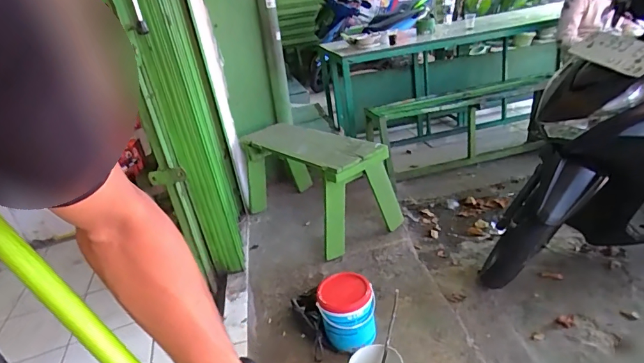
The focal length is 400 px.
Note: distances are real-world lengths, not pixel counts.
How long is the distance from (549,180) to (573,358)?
21.65 inches

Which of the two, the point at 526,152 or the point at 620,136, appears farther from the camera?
the point at 526,152

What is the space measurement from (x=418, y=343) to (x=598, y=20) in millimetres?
2132

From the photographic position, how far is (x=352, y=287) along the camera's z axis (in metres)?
1.304

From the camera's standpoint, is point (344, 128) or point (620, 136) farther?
point (344, 128)

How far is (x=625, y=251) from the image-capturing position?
64.17 inches

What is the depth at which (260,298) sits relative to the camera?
1.557 meters

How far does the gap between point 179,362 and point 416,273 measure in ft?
4.390

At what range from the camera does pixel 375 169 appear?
1.587 m

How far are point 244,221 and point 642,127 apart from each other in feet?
5.287

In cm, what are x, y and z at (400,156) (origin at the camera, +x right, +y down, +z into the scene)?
(56.6, -18.1, 289.2)

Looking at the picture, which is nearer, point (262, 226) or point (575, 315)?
point (575, 315)

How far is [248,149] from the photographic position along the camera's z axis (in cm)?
202.1

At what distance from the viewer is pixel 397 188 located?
2341 millimetres

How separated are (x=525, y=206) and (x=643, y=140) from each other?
0.396 m

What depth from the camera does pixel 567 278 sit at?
1.546 metres

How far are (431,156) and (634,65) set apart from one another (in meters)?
1.683

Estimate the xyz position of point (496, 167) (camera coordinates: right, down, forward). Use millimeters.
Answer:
(991, -82, 2286)

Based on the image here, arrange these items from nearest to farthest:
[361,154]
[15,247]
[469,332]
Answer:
[15,247], [469,332], [361,154]

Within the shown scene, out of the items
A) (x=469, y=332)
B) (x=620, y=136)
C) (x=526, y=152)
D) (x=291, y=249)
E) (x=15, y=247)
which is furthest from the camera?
(x=526, y=152)

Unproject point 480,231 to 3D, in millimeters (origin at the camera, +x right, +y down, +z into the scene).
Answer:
(729, 228, 1858)

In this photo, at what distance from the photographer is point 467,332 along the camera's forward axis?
131.2cm

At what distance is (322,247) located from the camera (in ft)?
5.524
